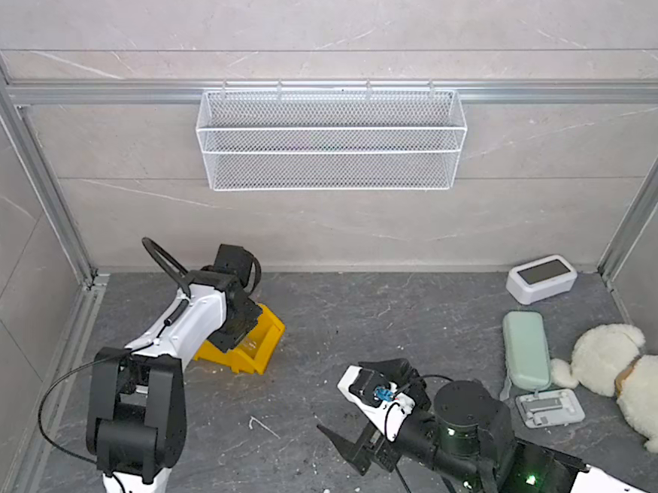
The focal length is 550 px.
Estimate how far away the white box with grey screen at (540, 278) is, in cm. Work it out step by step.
Endpoints: (506, 289), (573, 267)
Physical size ≈ 15.6 cm
Apparent size = sqrt((573 - 506)^2 + (289 - 267)^2) = 71 px
Depth = focal length * physical size / apparent size = 550 * 15.6 / 71 = 120.8 cm
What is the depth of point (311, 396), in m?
1.030
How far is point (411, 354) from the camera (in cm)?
109.2
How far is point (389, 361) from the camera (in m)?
0.669
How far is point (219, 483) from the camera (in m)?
0.920
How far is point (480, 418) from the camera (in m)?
0.516
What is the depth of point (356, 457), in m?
0.621
